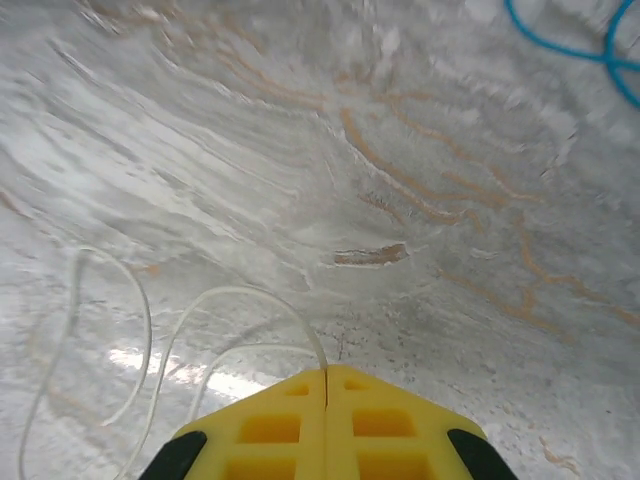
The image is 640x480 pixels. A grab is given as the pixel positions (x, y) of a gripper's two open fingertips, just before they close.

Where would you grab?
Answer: [[188, 319], [332, 255]]

